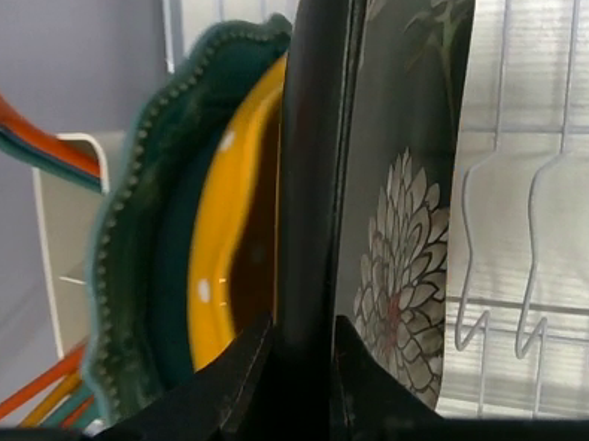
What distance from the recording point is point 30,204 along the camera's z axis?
315 mm

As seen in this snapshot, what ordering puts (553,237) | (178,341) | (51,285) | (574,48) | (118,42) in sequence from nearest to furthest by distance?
(178,341) < (51,285) < (574,48) < (553,237) < (118,42)

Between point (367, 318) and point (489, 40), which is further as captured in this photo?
point (489, 40)

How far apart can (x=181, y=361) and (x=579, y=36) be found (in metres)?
0.245

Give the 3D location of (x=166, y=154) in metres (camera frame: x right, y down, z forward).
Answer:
(-0.040, -0.021, 0.187)

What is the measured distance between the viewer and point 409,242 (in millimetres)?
203

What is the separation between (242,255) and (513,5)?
217 millimetres

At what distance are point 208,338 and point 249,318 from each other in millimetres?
15

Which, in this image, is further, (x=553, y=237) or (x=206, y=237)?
(x=553, y=237)

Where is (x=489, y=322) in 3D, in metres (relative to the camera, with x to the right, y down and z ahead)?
(0.115, 0.060, 0.332)

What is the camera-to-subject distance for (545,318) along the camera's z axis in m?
0.317

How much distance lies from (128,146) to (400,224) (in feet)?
0.290

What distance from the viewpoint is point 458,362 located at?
0.344 meters

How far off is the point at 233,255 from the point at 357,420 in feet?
0.304

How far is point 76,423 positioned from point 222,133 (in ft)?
0.485

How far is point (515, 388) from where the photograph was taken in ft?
1.094

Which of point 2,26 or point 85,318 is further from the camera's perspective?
point 2,26

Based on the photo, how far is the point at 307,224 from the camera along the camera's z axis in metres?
0.101

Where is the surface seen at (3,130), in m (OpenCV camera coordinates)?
(-0.108, -0.033, 0.223)

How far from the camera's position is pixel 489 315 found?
13.04 inches

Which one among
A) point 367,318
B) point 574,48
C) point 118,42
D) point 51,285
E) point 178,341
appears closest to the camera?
point 367,318

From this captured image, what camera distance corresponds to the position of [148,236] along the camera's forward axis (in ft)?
0.622

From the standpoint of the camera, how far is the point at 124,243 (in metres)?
0.178
